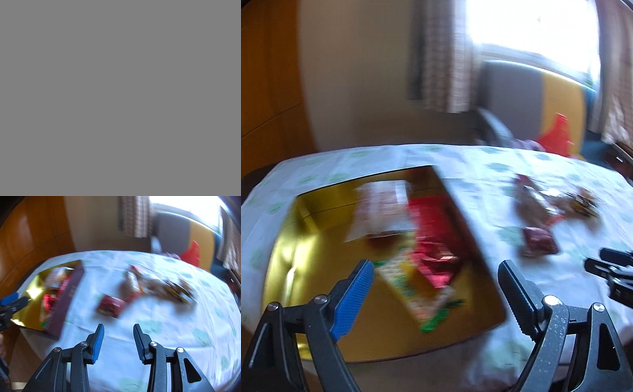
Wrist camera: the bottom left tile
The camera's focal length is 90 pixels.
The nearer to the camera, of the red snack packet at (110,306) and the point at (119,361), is the point at (119,361).
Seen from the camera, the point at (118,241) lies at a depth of 116.9 centimetres.
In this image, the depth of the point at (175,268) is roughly 32.1 centimetres.
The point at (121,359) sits 14.2 centimetres from the camera.
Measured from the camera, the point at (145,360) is 6.2 centimetres away.
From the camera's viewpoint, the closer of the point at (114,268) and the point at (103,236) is the point at (114,268).
